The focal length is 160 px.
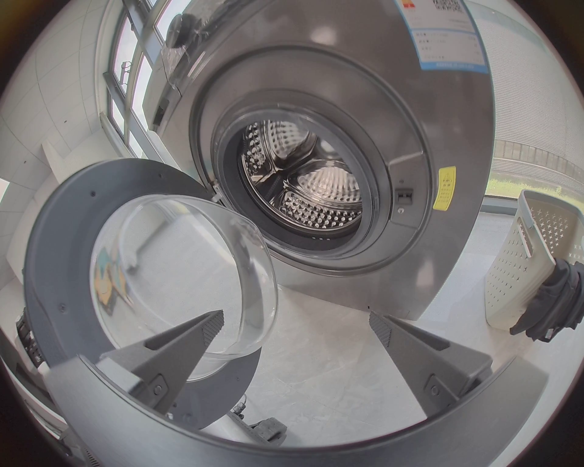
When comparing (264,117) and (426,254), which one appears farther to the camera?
(426,254)

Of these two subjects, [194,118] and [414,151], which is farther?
[194,118]

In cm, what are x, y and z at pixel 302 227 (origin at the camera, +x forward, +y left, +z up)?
(43.2, -2.7, 1.8)

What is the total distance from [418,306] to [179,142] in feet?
2.282

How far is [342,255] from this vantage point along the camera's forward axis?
316mm

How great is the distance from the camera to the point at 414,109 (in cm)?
9.5

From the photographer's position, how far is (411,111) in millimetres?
97

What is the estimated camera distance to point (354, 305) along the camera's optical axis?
18.64 inches

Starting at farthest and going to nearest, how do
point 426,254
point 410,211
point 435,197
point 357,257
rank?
point 357,257 → point 426,254 → point 410,211 → point 435,197

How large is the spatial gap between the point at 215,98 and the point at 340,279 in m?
0.447

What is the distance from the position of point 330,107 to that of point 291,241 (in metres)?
0.313

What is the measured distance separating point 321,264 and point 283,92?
1.136ft

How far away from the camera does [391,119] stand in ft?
0.376

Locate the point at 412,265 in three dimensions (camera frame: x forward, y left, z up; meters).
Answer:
(0.231, -0.207, -0.055)

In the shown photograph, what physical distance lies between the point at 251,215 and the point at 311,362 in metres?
0.509

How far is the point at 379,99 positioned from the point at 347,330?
23.24 inches

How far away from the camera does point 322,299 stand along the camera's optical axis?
57.2 cm

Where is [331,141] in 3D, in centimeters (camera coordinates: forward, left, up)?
(16.5, -4.5, 10.7)

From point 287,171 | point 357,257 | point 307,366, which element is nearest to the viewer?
point 357,257

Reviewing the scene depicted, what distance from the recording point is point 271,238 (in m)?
0.415

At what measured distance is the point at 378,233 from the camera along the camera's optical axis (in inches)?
9.09

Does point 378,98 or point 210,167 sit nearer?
point 378,98

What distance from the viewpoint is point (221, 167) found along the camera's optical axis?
11.34 inches
